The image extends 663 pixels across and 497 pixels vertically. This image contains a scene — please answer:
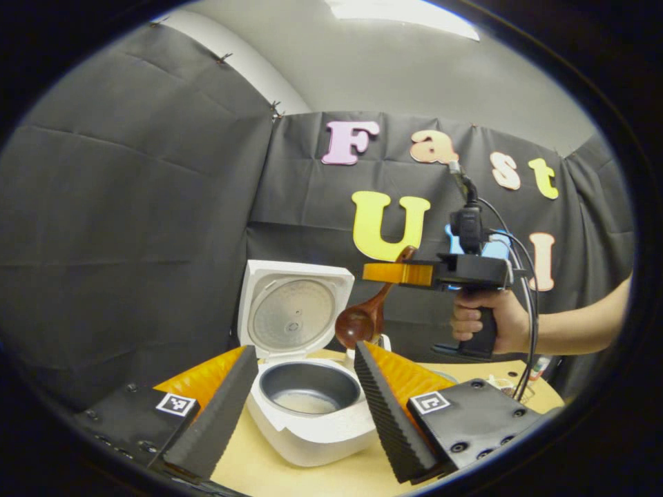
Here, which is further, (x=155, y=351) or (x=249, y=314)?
(x=155, y=351)

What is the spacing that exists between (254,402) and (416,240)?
89.8cm

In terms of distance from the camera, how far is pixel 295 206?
106.3 centimetres

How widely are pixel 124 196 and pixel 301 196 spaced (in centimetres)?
80.3

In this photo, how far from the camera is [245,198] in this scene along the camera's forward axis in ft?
3.370

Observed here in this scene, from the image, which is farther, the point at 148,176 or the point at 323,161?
the point at 323,161

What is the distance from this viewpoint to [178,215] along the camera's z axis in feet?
2.205

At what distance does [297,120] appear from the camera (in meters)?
1.166

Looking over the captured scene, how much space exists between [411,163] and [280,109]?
1.020m

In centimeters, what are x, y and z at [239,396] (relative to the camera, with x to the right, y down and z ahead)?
(-4.8, 9.4, 8.8)

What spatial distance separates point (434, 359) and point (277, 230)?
1046 millimetres

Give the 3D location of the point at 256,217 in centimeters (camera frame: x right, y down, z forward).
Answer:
(-38.3, -18.2, 107.8)

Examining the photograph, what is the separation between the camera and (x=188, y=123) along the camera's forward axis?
61.3cm

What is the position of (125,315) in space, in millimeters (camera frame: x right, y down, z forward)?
(-676, 259, 458)

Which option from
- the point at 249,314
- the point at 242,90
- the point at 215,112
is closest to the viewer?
the point at 249,314

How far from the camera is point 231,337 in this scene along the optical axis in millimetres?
979

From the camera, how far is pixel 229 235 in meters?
0.947

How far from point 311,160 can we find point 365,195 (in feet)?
1.230

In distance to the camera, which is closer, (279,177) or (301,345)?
(301,345)

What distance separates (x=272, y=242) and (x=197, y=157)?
580 millimetres

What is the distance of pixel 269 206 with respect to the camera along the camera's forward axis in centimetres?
108.1

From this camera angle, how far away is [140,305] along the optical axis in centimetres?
52.3

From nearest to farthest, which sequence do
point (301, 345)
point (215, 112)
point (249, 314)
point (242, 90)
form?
point (249, 314)
point (301, 345)
point (215, 112)
point (242, 90)
